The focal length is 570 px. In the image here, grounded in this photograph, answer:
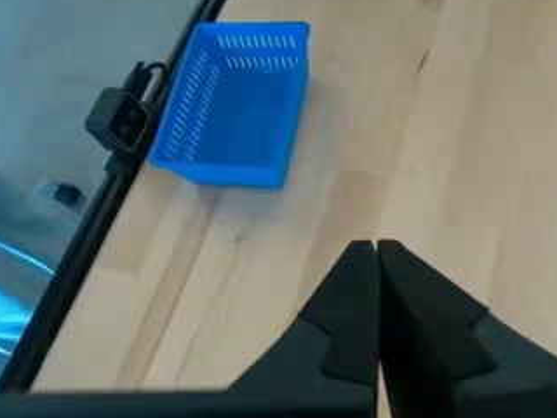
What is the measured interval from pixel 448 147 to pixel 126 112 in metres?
0.291

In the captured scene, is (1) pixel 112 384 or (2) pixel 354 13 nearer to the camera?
(1) pixel 112 384

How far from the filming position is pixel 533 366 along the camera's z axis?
2.37 inches

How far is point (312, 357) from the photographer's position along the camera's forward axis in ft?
0.209

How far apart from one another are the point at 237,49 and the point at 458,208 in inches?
10.16

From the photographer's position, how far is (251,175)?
46.4cm

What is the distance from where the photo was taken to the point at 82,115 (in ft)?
5.787

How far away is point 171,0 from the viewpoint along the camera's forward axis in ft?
6.214

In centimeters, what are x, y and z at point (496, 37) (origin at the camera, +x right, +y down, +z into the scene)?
(20.4, -16.0, 50.3)

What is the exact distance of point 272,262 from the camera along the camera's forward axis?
0.464 meters

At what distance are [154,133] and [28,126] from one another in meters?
1.423

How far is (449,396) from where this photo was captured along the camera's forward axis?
6.5 cm

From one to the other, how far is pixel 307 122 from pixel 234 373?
227 millimetres

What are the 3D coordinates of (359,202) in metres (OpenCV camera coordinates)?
(0.068, -0.006, 0.467)

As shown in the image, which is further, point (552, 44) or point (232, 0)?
point (232, 0)

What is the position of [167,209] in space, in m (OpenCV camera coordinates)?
(-0.097, 0.000, 0.515)

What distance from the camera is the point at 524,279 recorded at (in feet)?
1.328

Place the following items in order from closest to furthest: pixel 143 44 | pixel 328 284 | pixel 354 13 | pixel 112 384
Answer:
pixel 328 284 → pixel 112 384 → pixel 354 13 → pixel 143 44

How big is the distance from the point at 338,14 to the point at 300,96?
12.4 centimetres

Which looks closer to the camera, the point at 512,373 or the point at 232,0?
the point at 512,373

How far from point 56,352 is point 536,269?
38.4 centimetres

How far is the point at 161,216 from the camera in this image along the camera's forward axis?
0.513 meters

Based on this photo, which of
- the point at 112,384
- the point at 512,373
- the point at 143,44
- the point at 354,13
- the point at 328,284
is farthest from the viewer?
the point at 143,44
